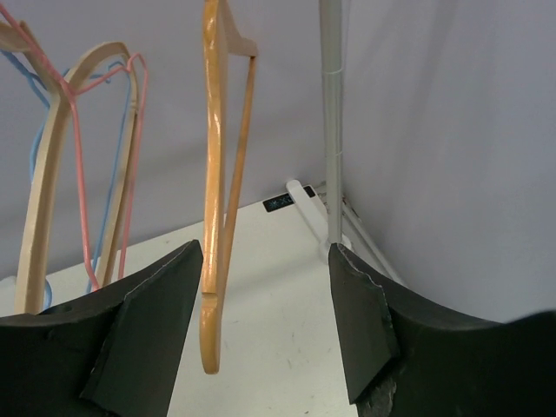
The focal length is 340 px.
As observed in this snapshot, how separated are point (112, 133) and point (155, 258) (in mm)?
257

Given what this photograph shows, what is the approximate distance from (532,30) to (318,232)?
17.23 inches

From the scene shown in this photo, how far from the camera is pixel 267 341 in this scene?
540mm

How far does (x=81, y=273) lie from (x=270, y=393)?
428mm

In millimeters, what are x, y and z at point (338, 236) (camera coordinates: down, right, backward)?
(39, 102, -576)

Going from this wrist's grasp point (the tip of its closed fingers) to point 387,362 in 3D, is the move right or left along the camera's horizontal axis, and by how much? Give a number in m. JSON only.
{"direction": "right", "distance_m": 0.030}

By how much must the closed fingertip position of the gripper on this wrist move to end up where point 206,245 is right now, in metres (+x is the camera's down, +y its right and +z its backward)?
(0.005, -0.043, -0.086)

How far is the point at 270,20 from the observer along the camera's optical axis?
18.92 inches

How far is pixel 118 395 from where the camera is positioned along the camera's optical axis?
7.8 cm

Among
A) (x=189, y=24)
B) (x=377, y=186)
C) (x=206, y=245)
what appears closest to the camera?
(x=206, y=245)

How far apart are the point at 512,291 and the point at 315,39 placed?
443 mm

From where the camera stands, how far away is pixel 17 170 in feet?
1.639

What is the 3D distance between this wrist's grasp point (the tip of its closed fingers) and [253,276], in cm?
48.0

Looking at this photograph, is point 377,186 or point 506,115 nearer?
point 506,115

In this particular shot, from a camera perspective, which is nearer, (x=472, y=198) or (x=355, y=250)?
(x=472, y=198)

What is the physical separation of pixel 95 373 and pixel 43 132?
0.765 ft

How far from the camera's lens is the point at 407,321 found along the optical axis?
68 millimetres

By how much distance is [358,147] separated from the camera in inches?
24.55

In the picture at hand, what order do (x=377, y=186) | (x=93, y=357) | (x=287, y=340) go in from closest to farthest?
(x=93, y=357), (x=287, y=340), (x=377, y=186)

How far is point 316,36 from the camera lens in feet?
1.712

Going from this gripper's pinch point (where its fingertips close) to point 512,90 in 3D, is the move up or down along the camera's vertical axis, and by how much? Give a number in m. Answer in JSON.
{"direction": "up", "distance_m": 0.132}

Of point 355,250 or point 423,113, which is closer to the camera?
point 423,113

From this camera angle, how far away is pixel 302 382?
49.7cm

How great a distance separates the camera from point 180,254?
126 millimetres

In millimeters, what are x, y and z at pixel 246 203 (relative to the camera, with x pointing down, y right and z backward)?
(-22, -69, -732)

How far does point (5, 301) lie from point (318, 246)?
57.3 centimetres

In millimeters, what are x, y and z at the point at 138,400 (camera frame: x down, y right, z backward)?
(49, -36, -88)
